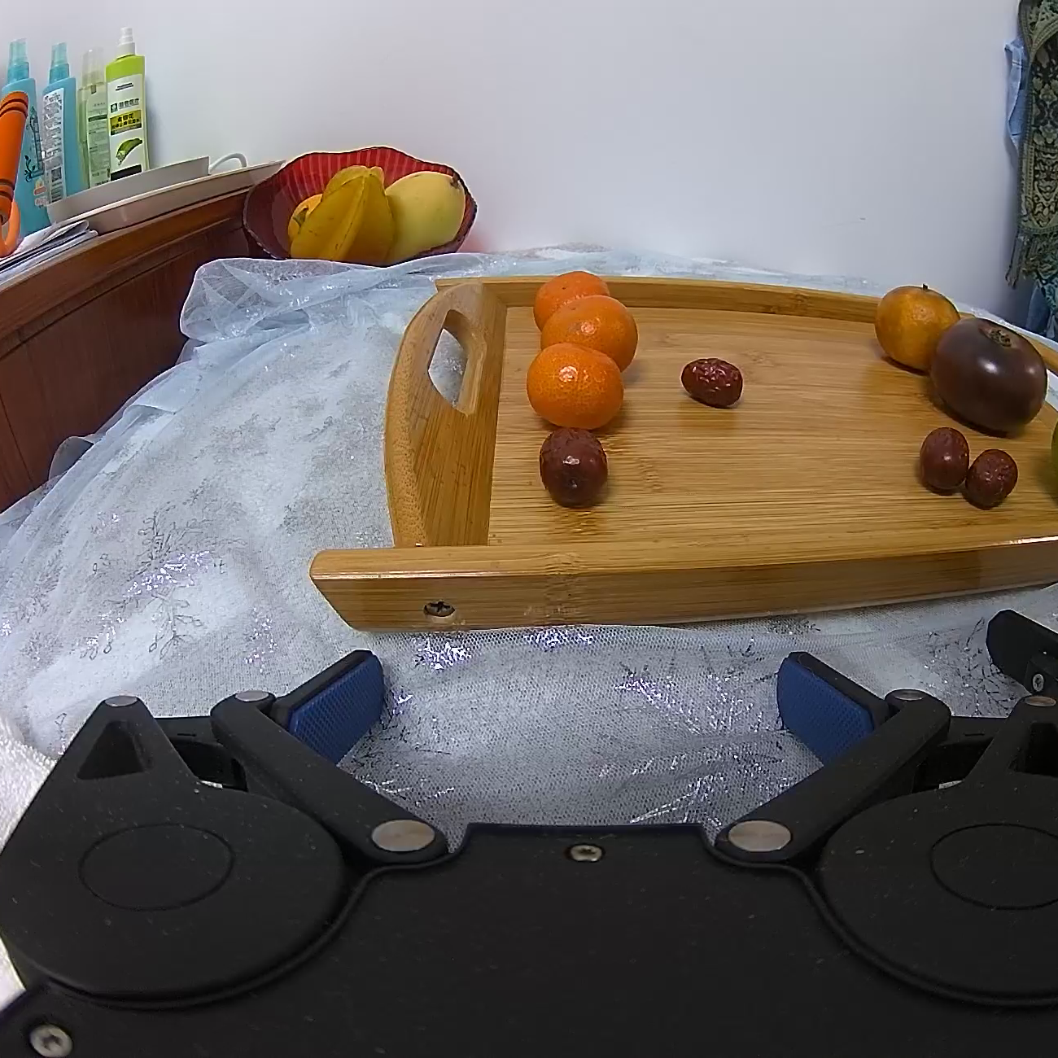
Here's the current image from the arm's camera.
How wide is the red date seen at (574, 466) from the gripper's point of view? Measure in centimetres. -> That'd be about 2.1 cm.
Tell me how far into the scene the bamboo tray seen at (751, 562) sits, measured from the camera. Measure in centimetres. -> Roughly 14.9 cm.
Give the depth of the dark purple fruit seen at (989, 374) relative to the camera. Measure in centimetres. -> Roughly 23.5 cm.
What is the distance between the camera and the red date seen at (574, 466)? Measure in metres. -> Roughly 0.186 m.
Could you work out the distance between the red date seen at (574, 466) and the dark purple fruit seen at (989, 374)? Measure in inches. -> approx 8.1 in
